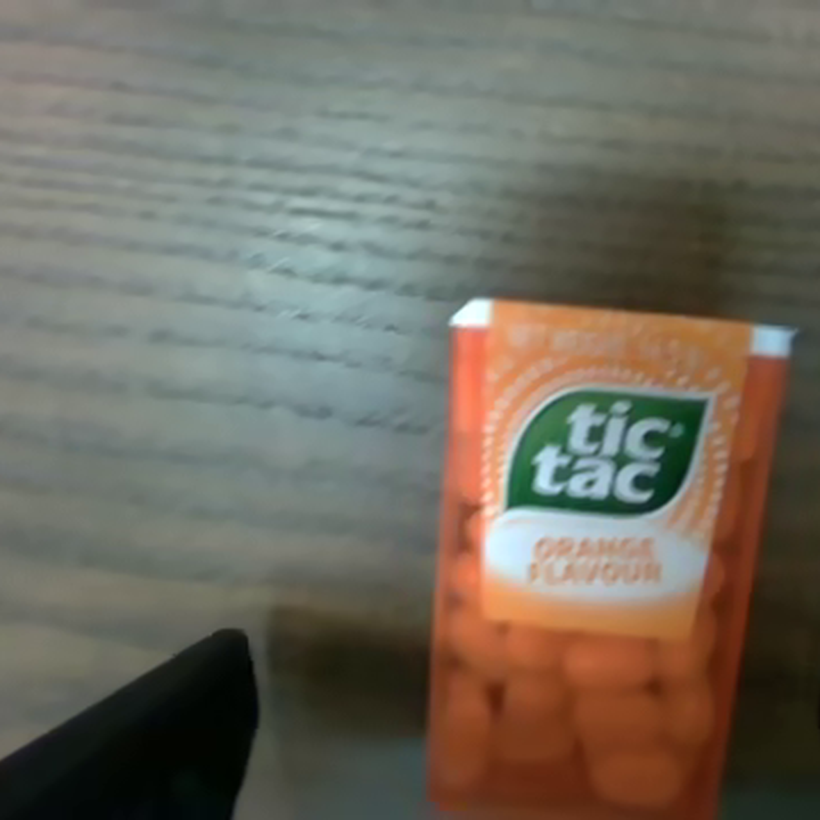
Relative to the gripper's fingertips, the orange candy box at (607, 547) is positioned 0.009 meters right, 0.030 meters up and 0.010 meters back.
